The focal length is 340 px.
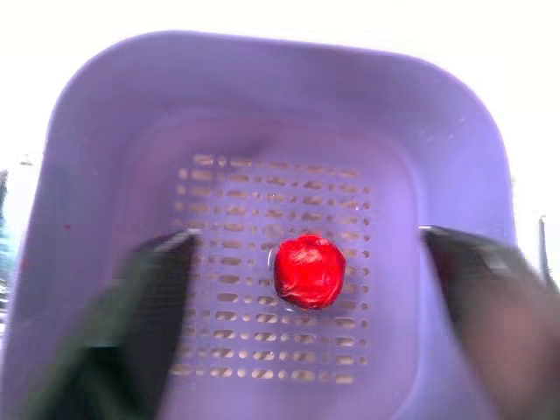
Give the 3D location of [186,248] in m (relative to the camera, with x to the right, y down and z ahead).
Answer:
(-0.024, 0.010, 0.092)

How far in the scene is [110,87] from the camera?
0.118 metres

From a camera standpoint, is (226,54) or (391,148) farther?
(391,148)

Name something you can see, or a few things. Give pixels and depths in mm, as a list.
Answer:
- loose cherry (308, 272): 143 mm
- purple colander (262, 104): 153 mm

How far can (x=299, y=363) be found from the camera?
15.0 centimetres

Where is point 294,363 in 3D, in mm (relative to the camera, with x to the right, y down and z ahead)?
(7, 67, 149)

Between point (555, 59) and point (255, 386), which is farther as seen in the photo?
point (555, 59)

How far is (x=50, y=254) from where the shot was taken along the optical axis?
10.6 cm

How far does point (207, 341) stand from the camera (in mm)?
148

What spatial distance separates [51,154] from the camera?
10.5 cm

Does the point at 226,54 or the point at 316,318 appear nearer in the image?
the point at 226,54

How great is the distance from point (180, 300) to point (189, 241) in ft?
0.059

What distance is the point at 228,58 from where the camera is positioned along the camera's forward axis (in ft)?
0.387

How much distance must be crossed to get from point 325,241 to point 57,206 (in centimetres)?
10.0

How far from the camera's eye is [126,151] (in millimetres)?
150

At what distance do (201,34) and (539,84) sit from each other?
0.623ft

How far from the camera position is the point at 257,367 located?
148mm
